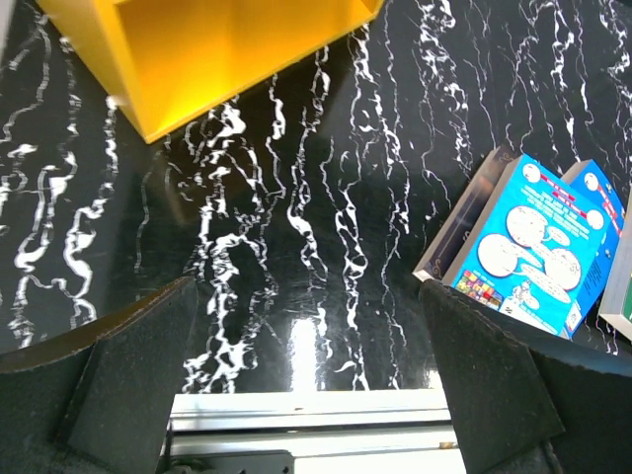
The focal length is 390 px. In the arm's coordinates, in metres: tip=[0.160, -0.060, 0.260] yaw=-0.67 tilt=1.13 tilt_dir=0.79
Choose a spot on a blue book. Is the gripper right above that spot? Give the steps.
Blue book: pixel (523, 262)
Going straight down, the gripper lands at: (257, 320)
Error right in the image ≈ 0.274 m
Error up in the image ≈ 0.064 m
Image right, in the arm's axes = (cos(yaw), sin(yaw)) = (cos(-0.67), sin(-0.67)) = (0.784, -0.621)
Image up, in the arm's axes = (-sin(yaw), cos(yaw)) = (0.621, 0.784)
Move = error right × image right + error up × image up = 0.274 × (0.784, -0.621) + 0.064 × (0.621, 0.784) = (0.255, -0.120) m
Target = tip + move = (0.160, -0.060) + (0.255, -0.120) = (0.415, -0.180) m
Length of the move = √(0.255² + (-0.120)²) = 0.282 m
Lined up (within 0.02 m)? 0.282 ≥ 0.02, so no
